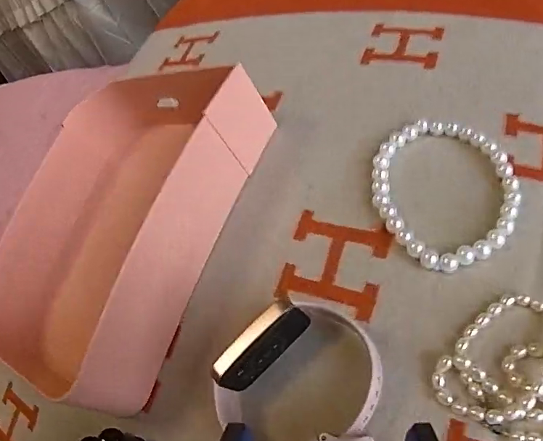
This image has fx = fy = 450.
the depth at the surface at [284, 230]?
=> 20.9 cm.
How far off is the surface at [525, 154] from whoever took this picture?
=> 17.9 cm.
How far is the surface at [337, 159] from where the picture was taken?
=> 21.9 cm.
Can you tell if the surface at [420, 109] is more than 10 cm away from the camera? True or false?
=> True.
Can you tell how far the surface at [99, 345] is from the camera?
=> 16.6 cm.
